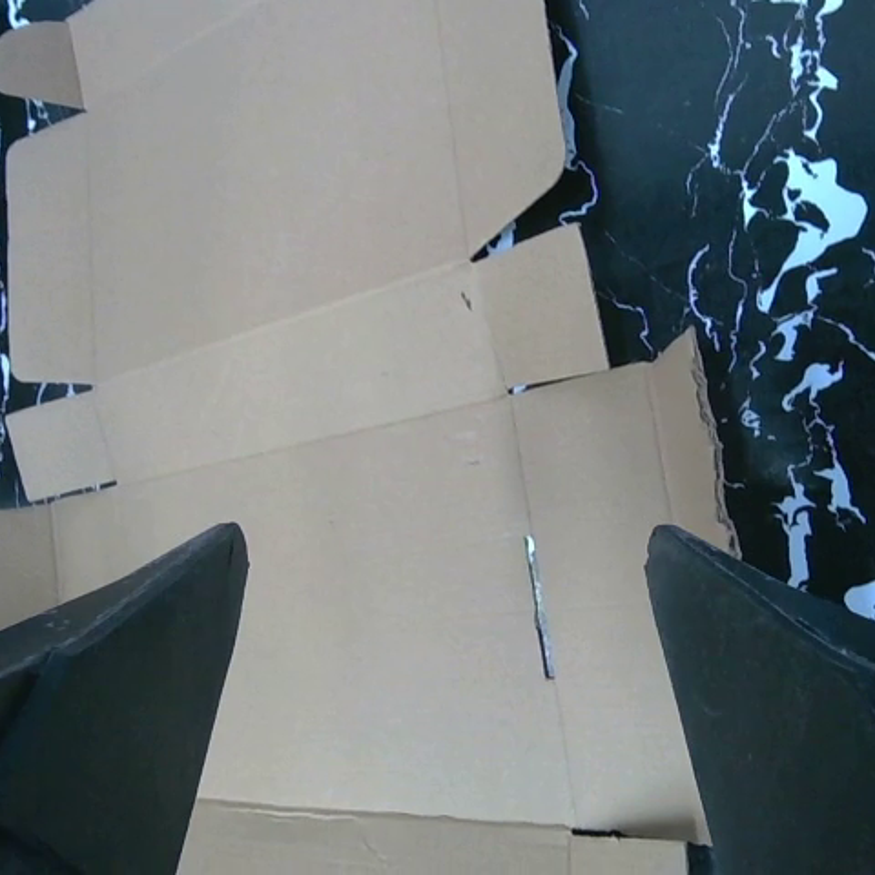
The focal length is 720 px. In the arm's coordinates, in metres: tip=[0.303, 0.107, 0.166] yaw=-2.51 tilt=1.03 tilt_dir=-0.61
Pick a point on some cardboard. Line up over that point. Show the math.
Cardboard: at (248, 236)
Where the gripper would land: (633, 519)
Error right in the picture ≈ -0.199 m
Error up in the picture ≈ 0.149 m
Picture right, in the arm's axes = (cos(yaw), sin(yaw)) = (cos(-2.51), sin(-2.51)) = (-0.807, -0.590)
Picture up, in the arm's axes = (-sin(yaw), cos(yaw)) = (0.590, -0.807)
Move = error right × picture right + error up × picture up = -0.199 × (-0.807, -0.590) + 0.149 × (0.590, -0.807) = (0.249, -0.003) m
New position = tip + move = (0.303, 0.107) + (0.249, -0.003) = (0.552, 0.104) m
Distance to move = √(0.249² + (-0.003)²) = 0.249 m
Already lined up (within 0.02 m)? 0.249 ≥ 0.02, so no
